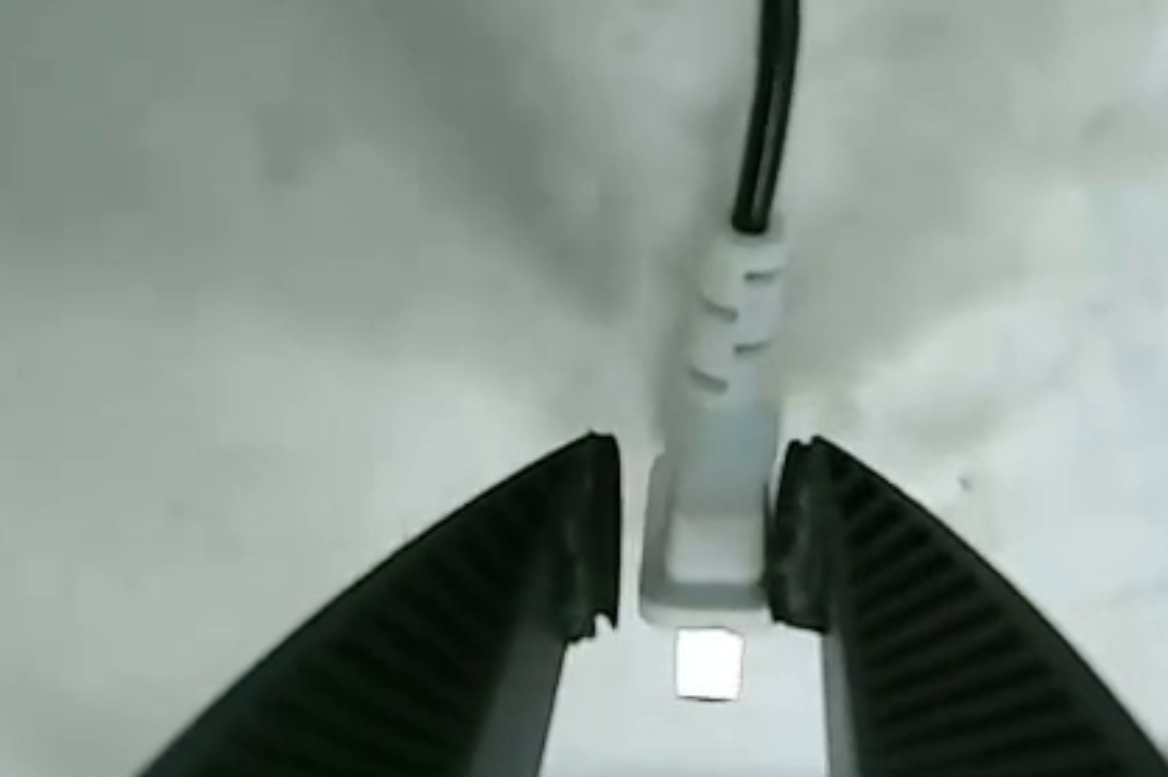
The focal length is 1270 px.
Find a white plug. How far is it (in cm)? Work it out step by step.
Pixel: (722, 423)
Edge pixels: (701, 626), (727, 230)
Size in the image = sqrt((727 - 701)^2 + (626 - 230)^2) = 397 px
Actual size: about 4.0 cm
Depth = focal length * actual size / size in the image = 1270 * 4.0 / 397 = 12.8 cm
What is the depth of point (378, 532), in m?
0.158
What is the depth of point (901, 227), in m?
0.120
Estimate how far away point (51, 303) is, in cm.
14.0
